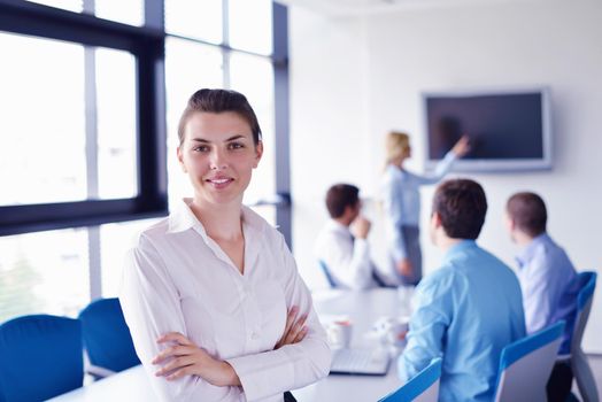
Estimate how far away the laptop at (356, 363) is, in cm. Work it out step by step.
Edges: (332, 359), (390, 362)
Physical span ≈ 21.1 cm
Apparent span = √((390 − 332)² + (362 − 359)²) = 58 px
Focal length ≈ 730 px
Depth = focal length × physical span ÷ apparent span = 730 × 21.1 ÷ 58 = 265.6 cm
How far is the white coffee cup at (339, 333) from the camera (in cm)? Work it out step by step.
Edges: (339, 319), (339, 348)
Physical span ≈ 11.4 cm
Apparent span = 348 − 319 = 29 px
Depth = focal length × physical span ÷ apparent span = 730 × 11.4 ÷ 29 = 287.0 cm
